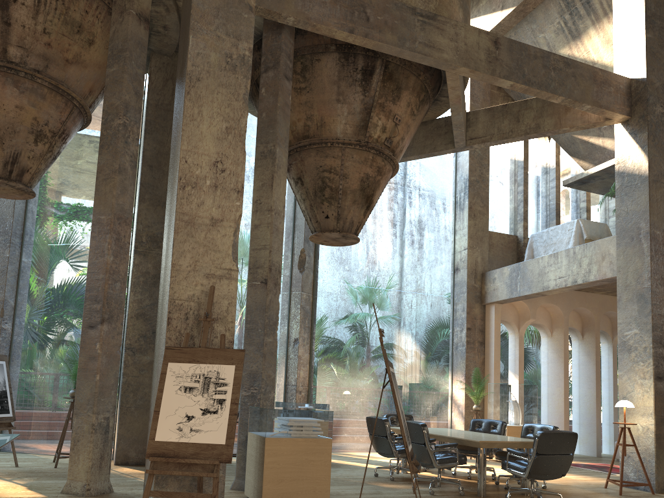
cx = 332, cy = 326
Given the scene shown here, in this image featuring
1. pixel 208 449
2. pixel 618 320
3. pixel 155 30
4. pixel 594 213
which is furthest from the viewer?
pixel 594 213

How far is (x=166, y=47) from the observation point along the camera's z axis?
343 inches

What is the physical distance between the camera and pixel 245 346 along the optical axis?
277 inches

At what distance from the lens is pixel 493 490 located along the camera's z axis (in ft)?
25.1

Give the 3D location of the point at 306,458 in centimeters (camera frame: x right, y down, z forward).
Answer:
(-27, 137, 593)

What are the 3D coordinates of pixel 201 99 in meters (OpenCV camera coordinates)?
(-1.25, -2.17, 5.47)

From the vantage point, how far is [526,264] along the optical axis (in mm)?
11507

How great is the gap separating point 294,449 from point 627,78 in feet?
25.8

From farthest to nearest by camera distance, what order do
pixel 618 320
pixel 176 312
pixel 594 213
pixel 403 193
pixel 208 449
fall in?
pixel 403 193 > pixel 594 213 > pixel 618 320 > pixel 176 312 > pixel 208 449

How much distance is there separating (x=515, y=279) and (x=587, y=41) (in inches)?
194

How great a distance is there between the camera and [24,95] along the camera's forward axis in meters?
6.96

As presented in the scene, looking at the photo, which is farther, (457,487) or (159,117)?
(159,117)

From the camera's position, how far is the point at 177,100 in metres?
6.03

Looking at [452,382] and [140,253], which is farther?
[452,382]

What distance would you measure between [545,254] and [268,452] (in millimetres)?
8461

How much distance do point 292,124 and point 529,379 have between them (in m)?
49.4

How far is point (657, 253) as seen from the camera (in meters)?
8.47

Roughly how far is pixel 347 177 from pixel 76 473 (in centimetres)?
544

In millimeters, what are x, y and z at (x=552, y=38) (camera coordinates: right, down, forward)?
(4624, -6038, 11968)

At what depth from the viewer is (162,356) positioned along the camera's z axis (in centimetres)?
525

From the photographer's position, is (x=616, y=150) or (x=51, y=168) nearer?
(x=616, y=150)

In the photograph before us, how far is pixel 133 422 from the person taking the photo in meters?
8.58

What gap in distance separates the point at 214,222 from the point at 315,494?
9.66 feet
